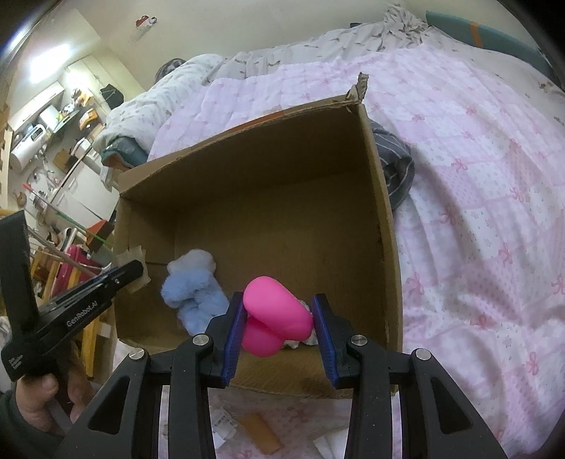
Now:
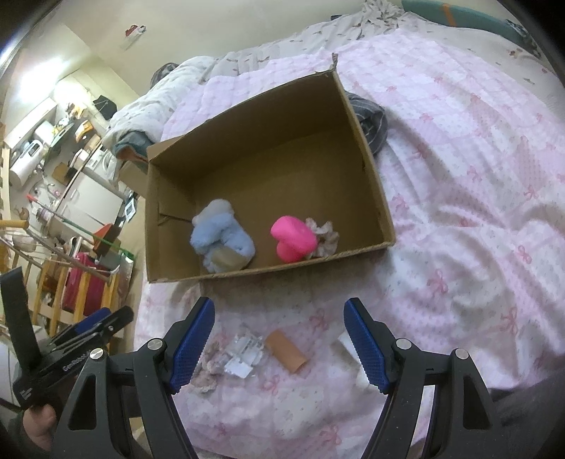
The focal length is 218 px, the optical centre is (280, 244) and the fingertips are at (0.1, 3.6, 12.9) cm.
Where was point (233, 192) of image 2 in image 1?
[218, 240]
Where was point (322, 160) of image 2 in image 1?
[328, 217]
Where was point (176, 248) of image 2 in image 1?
[149, 297]
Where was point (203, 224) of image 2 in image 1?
[177, 275]
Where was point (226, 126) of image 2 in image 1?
[216, 159]
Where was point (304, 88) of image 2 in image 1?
[320, 118]
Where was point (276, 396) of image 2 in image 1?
out of view
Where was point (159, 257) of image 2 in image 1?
[130, 306]
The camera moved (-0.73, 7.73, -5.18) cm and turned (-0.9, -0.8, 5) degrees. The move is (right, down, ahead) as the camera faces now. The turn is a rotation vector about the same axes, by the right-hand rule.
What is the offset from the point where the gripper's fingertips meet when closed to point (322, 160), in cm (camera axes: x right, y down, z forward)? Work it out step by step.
In image 1: (328, 217)
Lens distortion: too large to triangulate
Depth ~ 27.0 cm
Right of the camera ~ 5.5 cm
Down from the camera ~ -11.2 cm
Offset = (right, down, depth) - fingertips = (5.5, -11.2, 27.0) - (0.1, 3.6, 12.9) = (5.4, -14.8, 14.1) cm
Between the fingers? no
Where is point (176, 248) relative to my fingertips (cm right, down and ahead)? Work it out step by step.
In image 1: (149, 297)
Lens distortion: too large to triangulate
Depth ~ 30.1 cm
Right of the camera ~ -15.7 cm
Down from the camera ~ 0.6 cm
Offset = (right, down, depth) - fingertips = (-15.7, 0.6, 30.1) - (0.1, 3.6, 12.9) = (-15.8, -3.0, 17.2) cm
Between the fingers? no
